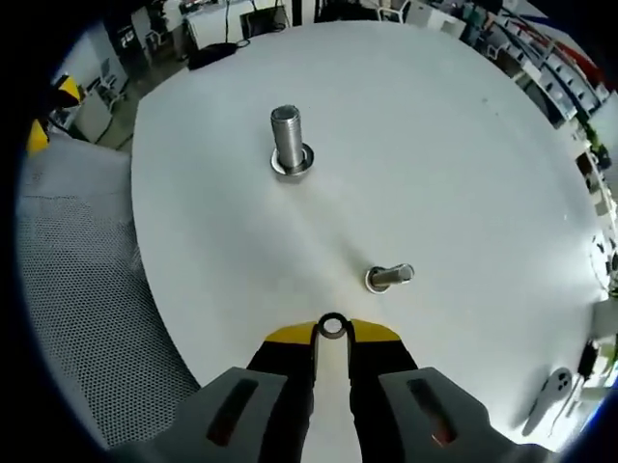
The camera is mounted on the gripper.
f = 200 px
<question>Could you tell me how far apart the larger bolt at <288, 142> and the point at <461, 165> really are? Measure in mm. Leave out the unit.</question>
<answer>194</answer>
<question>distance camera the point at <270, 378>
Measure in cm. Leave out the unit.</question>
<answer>5.7</answer>
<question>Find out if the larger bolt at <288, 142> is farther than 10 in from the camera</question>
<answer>No</answer>
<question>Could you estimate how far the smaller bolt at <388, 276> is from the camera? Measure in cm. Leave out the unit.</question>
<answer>11.0</answer>
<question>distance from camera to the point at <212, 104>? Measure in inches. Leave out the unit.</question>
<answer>8.1</answer>
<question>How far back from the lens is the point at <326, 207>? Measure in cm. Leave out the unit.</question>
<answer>16.6</answer>
